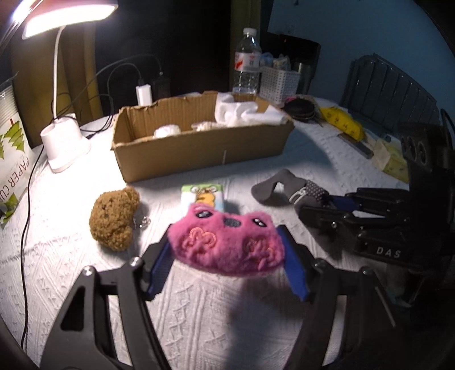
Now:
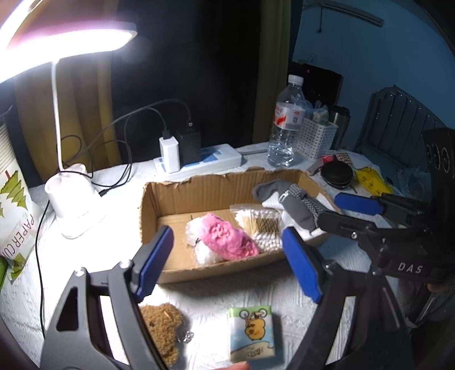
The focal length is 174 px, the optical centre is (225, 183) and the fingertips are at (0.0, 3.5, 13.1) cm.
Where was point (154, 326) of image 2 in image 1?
[112, 201]
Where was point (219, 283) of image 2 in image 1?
[179, 177]
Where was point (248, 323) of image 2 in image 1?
[197, 196]
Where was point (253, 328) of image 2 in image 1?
[203, 201]
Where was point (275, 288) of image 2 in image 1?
[232, 181]
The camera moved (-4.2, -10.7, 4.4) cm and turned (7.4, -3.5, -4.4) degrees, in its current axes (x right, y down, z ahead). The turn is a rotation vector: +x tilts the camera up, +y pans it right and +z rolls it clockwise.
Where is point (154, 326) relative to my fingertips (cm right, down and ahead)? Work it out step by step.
Same point in image 1: (112, 201)
Lens distortion: too large to triangulate
Depth ≈ 11.6 cm
Right of the camera ≈ -7.0 cm
Down from the camera ≈ 13.8 cm
Offset = (right, down, depth) - fingertips = (-7.0, 13.8, 11.6) - (0.0, 3.5, 13.1) = (-7.0, 10.3, -1.5) cm
Would the fingertips close on that exact spot? no
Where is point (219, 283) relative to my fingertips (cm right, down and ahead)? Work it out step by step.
Same point in image 1: (179, 177)
Lens distortion: too large to triangulate
Depth ≈ 19.2 cm
Right of the camera ≈ -0.8 cm
Down from the camera ≈ 12.3 cm
Offset = (right, down, depth) - fingertips = (-0.8, 12.3, 19.2) - (0.0, 3.5, 13.1) = (-0.8, 8.8, 6.1) cm
Would the fingertips close on that exact spot? no
